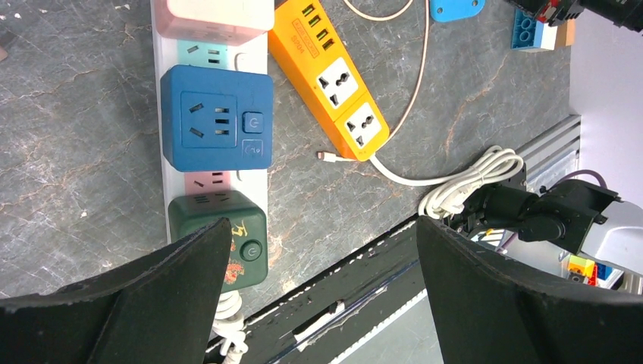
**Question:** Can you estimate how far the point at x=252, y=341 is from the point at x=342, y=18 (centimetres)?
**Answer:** 34 cm

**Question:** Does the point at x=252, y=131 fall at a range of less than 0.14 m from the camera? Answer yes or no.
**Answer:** no

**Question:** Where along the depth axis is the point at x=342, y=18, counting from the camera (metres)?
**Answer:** That's 0.32 m.

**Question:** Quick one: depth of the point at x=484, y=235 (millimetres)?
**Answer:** It's about 517 mm away.

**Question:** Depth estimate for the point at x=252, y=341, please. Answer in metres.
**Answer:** It's roughly 0.34 m from the lens.

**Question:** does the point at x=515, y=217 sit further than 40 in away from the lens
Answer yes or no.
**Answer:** no

